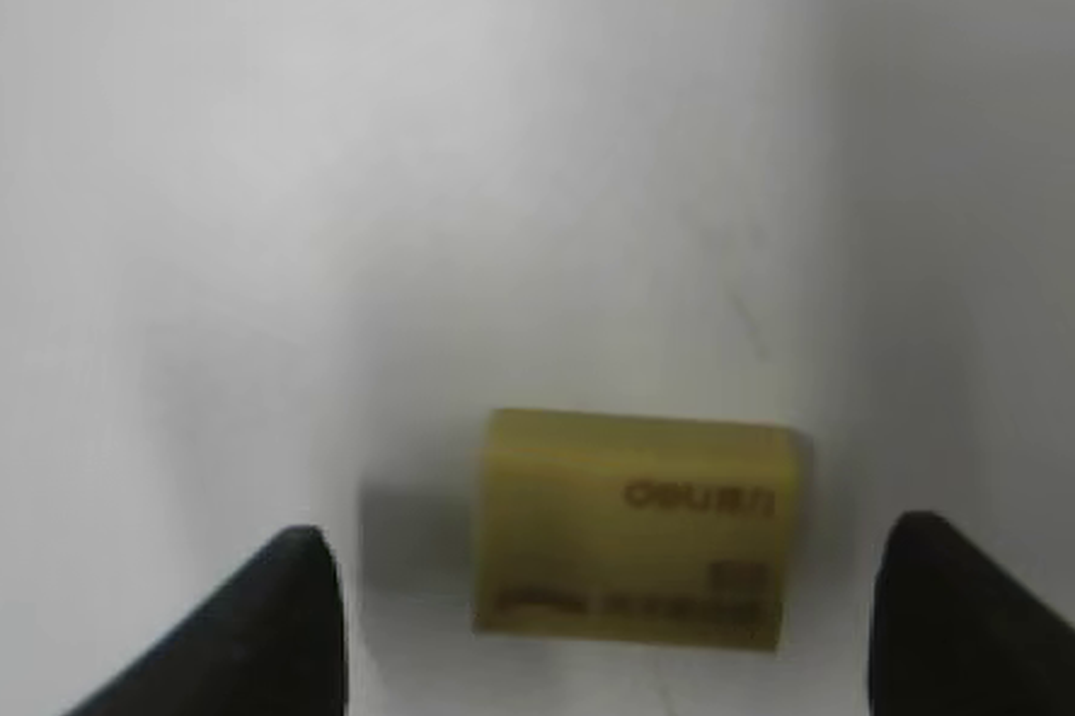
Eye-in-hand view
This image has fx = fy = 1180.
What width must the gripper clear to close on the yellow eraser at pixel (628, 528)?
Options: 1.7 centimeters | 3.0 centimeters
3.0 centimeters
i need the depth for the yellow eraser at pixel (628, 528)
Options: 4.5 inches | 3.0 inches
4.5 inches
